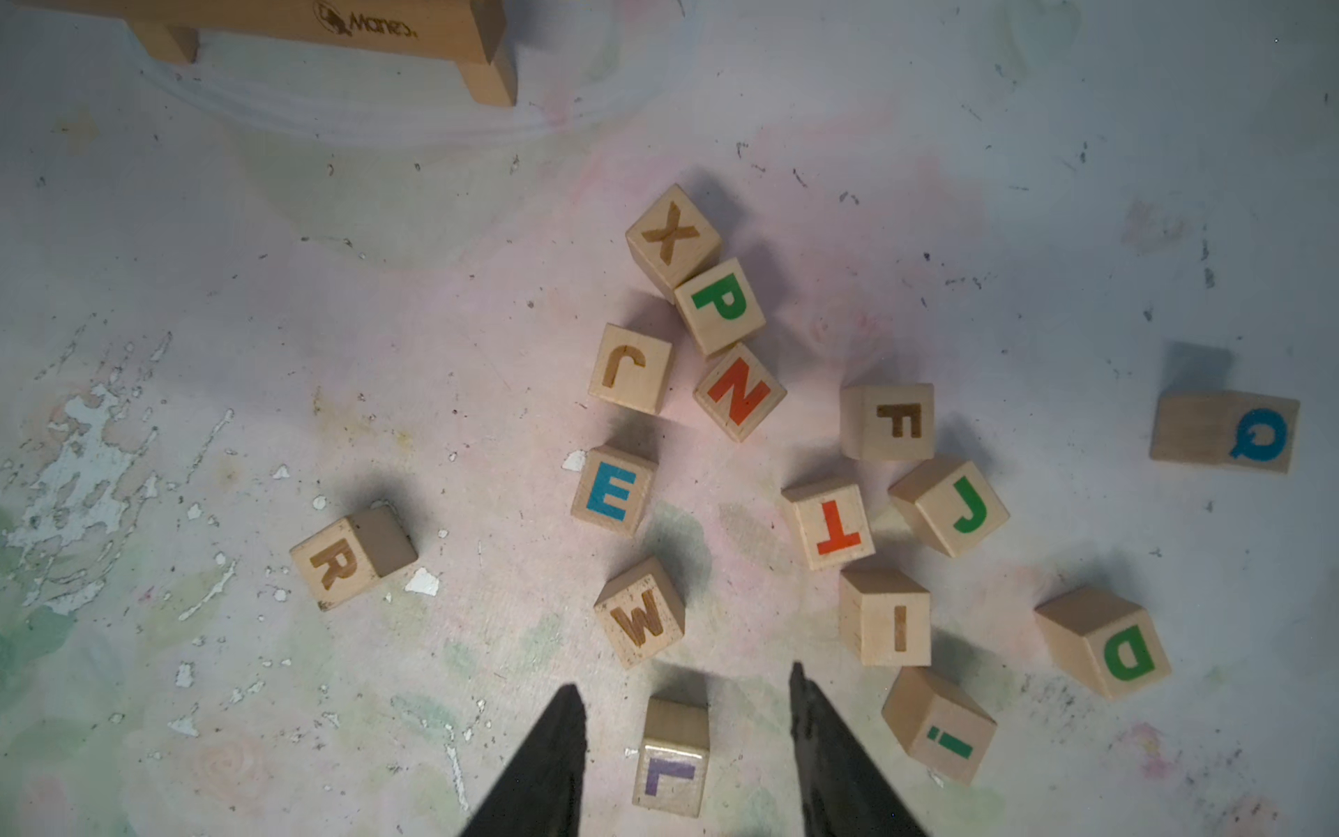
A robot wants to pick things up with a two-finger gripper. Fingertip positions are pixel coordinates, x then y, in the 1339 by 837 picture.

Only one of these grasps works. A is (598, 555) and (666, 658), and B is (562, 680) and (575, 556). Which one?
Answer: A

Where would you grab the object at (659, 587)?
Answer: [[596, 628], [690, 571]]

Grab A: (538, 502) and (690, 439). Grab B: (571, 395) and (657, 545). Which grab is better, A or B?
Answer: A

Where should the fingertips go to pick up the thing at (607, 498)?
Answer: [[568, 465], [670, 503]]

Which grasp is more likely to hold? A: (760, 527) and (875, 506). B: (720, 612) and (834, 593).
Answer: A

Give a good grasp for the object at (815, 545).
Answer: [[763, 532], [872, 499]]

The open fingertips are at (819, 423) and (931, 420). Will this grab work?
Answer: Yes

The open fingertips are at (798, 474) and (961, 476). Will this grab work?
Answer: No

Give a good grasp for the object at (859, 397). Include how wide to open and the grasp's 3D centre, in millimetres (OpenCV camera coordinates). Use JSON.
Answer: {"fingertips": [[812, 421], [937, 421]], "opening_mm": 58, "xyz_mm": [93, -5, 220]}

